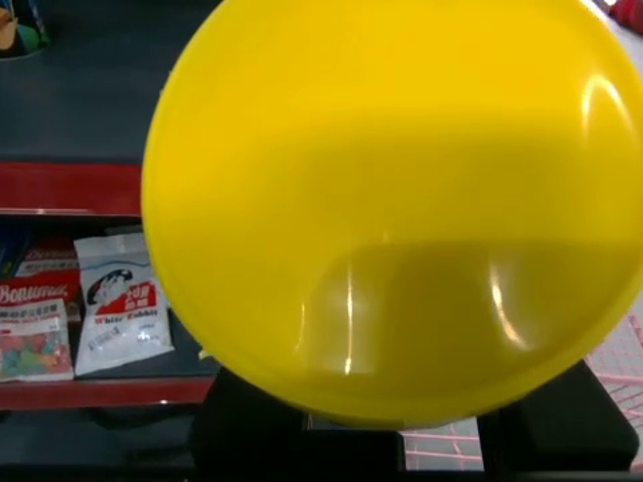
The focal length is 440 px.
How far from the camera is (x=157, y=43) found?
0.48 m

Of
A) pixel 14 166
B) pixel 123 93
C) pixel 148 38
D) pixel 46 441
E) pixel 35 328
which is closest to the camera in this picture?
pixel 14 166

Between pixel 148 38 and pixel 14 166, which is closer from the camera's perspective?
pixel 14 166

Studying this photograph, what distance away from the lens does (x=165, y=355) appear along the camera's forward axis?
2.264 ft

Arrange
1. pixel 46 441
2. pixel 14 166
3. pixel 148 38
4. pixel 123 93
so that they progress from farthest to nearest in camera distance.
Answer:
pixel 46 441 → pixel 148 38 → pixel 123 93 → pixel 14 166

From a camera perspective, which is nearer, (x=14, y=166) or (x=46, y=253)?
(x=14, y=166)

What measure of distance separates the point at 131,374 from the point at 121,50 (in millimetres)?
459

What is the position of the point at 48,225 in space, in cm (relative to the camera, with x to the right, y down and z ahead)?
(-48.8, -2.8, 81.5)

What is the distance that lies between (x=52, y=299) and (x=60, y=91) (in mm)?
405

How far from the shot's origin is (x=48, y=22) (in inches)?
19.53

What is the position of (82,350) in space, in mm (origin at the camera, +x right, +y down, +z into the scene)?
(-359, 165, 679)

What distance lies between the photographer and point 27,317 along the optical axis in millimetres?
685

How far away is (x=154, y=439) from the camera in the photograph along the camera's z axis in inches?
39.01

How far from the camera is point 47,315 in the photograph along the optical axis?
68.4cm

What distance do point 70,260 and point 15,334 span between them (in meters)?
0.14

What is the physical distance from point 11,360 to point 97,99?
47.9 cm

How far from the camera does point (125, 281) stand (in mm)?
717

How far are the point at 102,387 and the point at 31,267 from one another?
24.8cm

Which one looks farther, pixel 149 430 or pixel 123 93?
pixel 149 430

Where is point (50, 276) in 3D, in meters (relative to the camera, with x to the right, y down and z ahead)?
(-0.432, 0.057, 0.725)

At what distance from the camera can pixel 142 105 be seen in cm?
39.6

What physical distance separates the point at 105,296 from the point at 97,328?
0.164 ft

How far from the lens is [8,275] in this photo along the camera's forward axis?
0.75 meters
